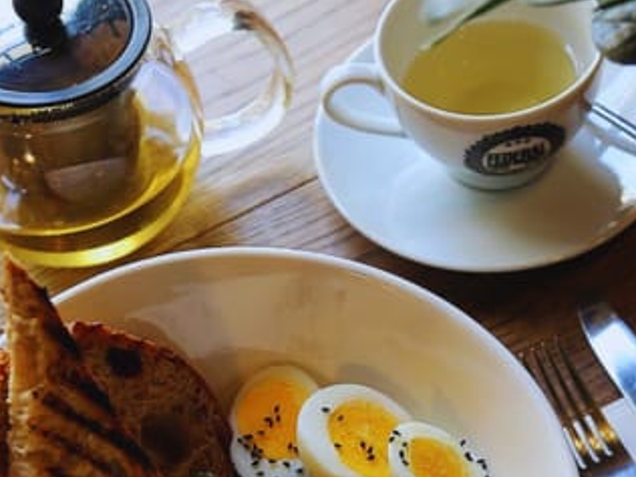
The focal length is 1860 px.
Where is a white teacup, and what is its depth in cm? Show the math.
Pixel: (467, 131)
Endpoints: (325, 77), (586, 107)
Size in pixels = √((586 − 325)² + (107 − 77)²) = 263 px
Actual size ≈ 10.5 cm
Distance from the camera = focal length × actual size ÷ size in pixels = 1860 × 10.5 ÷ 263 = 74.3 cm
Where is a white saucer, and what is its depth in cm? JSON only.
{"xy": [496, 218], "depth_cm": 75.5}
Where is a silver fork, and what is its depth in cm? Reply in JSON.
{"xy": [606, 459], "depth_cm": 67.9}
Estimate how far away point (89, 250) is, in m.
0.75
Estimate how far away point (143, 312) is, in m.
0.67
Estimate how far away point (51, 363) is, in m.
0.60
